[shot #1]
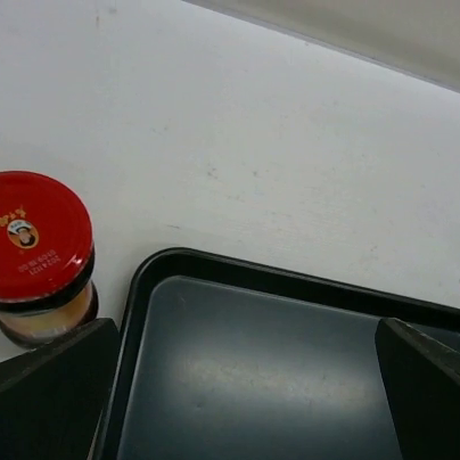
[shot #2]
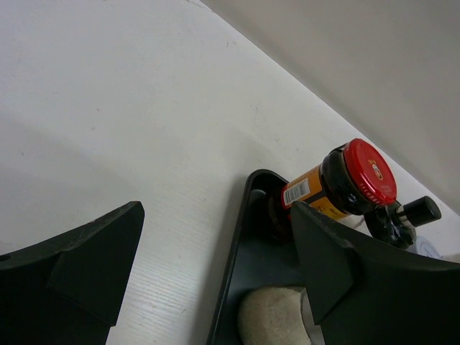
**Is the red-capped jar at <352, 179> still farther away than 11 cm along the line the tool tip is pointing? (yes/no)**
No

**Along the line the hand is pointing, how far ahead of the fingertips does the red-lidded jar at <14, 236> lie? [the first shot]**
6.1 cm in the pointing direction.

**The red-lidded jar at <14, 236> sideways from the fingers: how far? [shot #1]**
Just about 10.7 cm left.

